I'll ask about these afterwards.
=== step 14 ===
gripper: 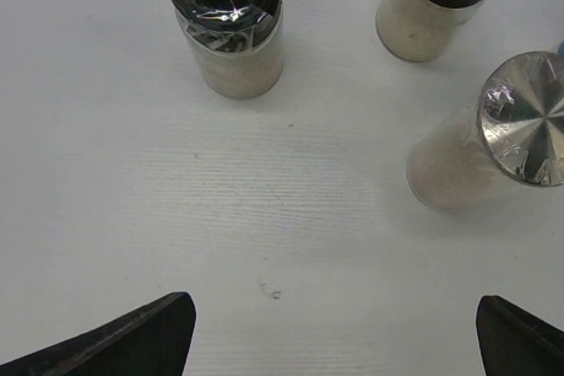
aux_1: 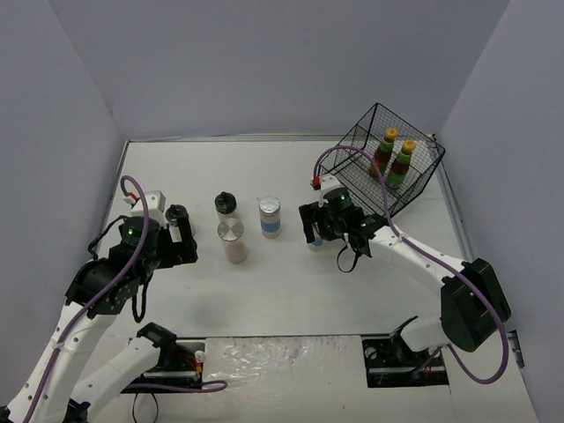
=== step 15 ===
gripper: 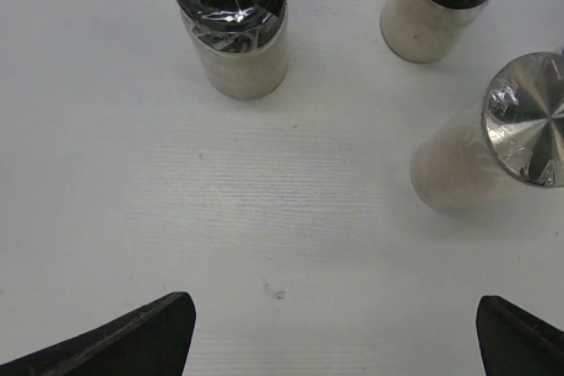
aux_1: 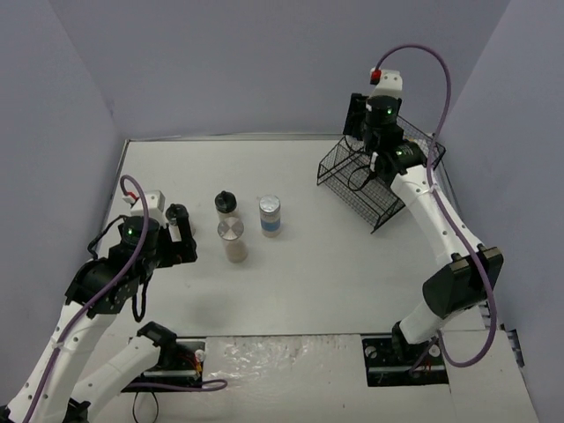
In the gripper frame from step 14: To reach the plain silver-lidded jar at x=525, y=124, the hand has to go right.
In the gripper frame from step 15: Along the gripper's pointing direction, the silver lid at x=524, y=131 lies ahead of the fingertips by 10.9cm.
